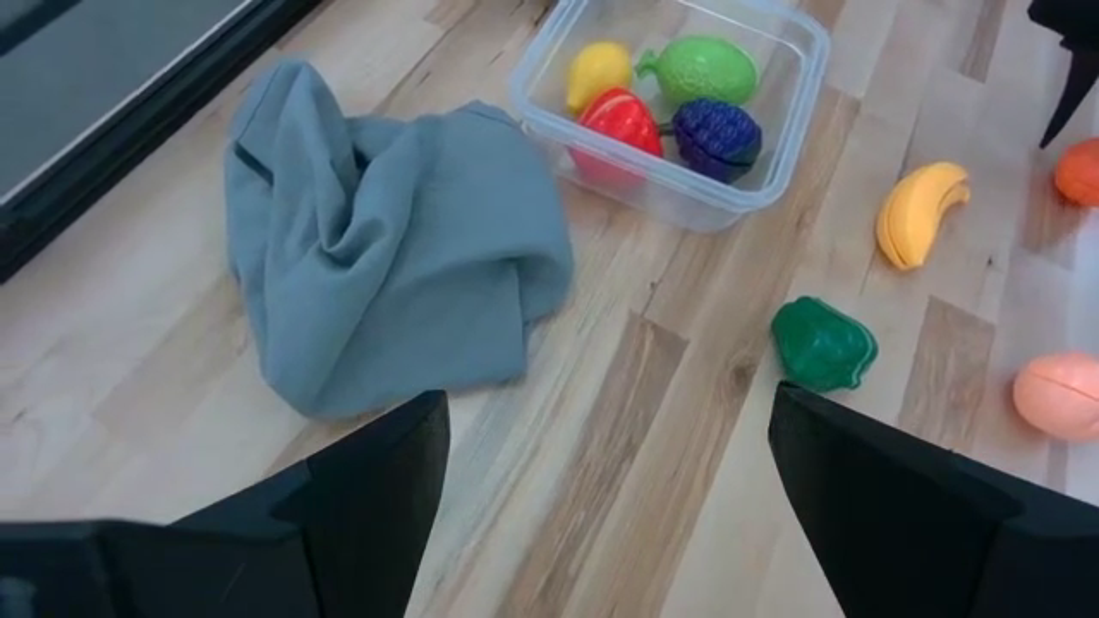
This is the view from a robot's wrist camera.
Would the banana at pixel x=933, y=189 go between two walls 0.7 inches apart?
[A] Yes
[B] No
B

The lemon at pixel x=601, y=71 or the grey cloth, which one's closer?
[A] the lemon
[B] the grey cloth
B

